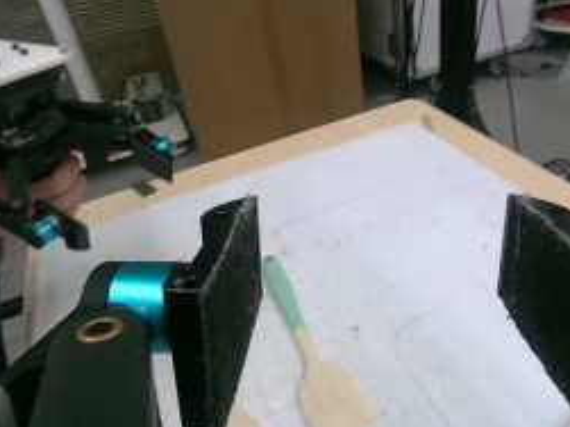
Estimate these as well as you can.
From where the camera sits, does the spot at <523, 71> lie nearer than the spot at <412, 339>?
Answer:
no
What's the range from the camera to the spot at <223, 46>?
Answer:
approx. 1862 millimeters
Which one is deeper in the image, the spot at <566, 189> or the spot at <182, 46>?
Answer:
the spot at <182, 46>
Could you work out the distance between the spot at <223, 46> and the spot at <182, 46>?
Answer:
approx. 146 millimeters
How far back from the lens is the spot at <468, 310>?
Answer:
approx. 398 millimeters
How much is the distance from the spot at <523, 71> to the spot at <566, 189>?
Answer:
approx. 2162 millimeters
Checking: how far is the spot at <53, 196> from the spot at <412, 339>?
Answer:
approx. 295 millimeters
I want to know how far the spot at <53, 196> is from the camera.
Answer:
approx. 383 millimeters
